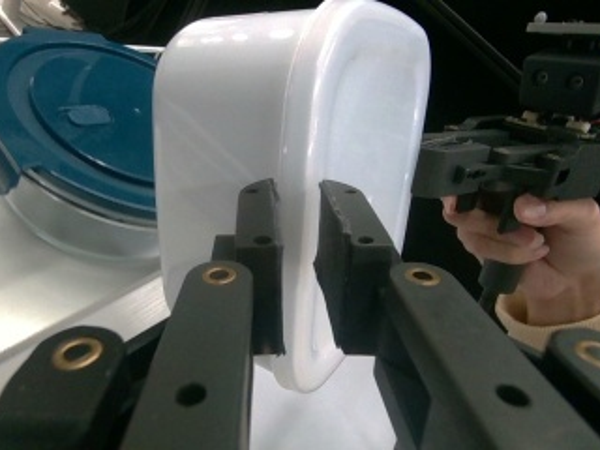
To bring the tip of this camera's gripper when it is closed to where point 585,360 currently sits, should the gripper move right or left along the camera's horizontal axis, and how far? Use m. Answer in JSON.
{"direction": "right", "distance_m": 0.042}

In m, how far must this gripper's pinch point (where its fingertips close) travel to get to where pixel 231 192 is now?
0.040

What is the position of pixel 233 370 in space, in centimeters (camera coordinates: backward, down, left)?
(-5.3, 1.9, 0.9)

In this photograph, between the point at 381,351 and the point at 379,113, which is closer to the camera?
the point at 381,351

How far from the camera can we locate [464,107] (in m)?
1.205

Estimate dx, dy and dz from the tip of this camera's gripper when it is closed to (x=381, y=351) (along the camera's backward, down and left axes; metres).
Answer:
(0.023, 0.030, -0.020)

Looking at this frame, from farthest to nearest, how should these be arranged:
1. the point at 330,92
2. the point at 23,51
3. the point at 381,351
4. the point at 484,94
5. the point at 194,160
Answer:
the point at 484,94
the point at 23,51
the point at 194,160
the point at 330,92
the point at 381,351

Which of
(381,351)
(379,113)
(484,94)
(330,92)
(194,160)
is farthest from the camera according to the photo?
(484,94)

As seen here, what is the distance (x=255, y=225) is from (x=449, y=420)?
0.052 m

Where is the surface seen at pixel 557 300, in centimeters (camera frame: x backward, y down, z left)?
(-28.9, 5.2, -17.5)

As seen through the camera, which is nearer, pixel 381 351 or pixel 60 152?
pixel 381 351

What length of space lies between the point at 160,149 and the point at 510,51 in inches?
47.28

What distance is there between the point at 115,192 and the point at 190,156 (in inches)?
2.61

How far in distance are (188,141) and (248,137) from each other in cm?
3.4

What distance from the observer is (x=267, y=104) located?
121 millimetres

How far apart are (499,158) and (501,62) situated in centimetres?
107.8

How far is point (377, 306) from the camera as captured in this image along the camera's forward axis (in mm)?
86

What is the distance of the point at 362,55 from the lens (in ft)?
0.513

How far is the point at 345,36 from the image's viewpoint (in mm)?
123

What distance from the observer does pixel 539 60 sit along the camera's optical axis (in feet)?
0.793

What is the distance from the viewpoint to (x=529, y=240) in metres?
0.243

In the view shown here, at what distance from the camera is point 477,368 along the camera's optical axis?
0.175 ft

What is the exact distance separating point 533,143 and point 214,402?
251 millimetres

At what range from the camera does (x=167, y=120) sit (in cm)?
15.3

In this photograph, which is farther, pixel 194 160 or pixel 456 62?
pixel 456 62

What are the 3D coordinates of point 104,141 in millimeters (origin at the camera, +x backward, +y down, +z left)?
(-207, -44, 104)

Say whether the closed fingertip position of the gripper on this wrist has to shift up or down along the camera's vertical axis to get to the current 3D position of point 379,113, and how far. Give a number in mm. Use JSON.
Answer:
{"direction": "up", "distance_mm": 44}
